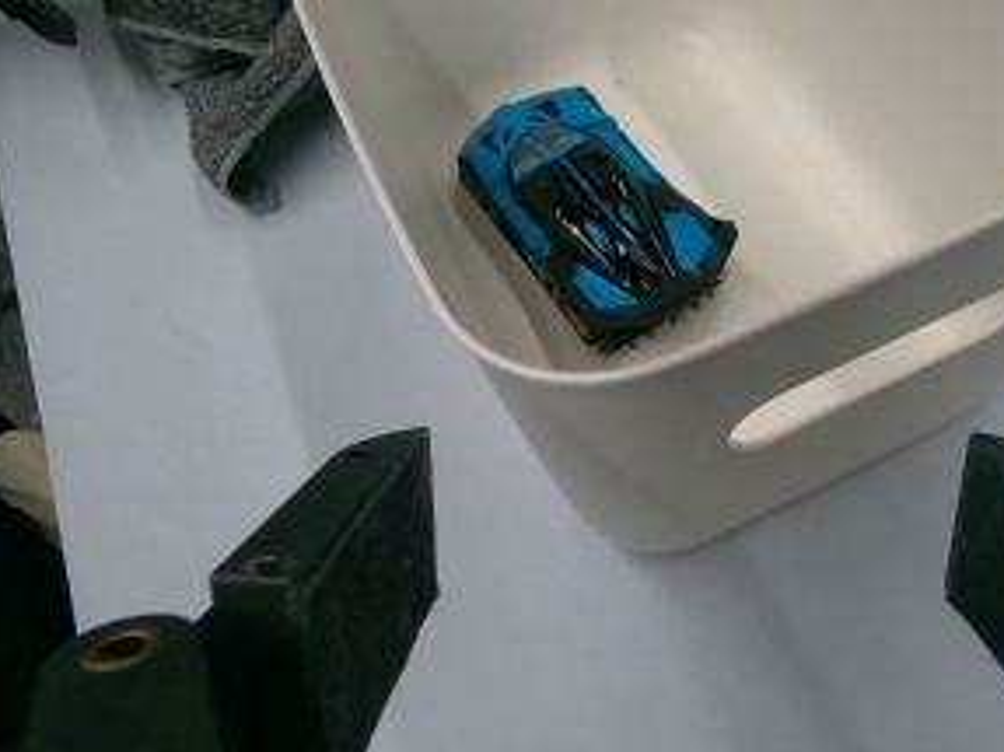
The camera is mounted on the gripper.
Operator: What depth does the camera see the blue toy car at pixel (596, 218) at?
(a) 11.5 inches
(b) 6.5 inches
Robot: (a) 11.5 inches
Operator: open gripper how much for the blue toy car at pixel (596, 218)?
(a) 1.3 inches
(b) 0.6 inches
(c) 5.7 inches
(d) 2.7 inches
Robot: (d) 2.7 inches
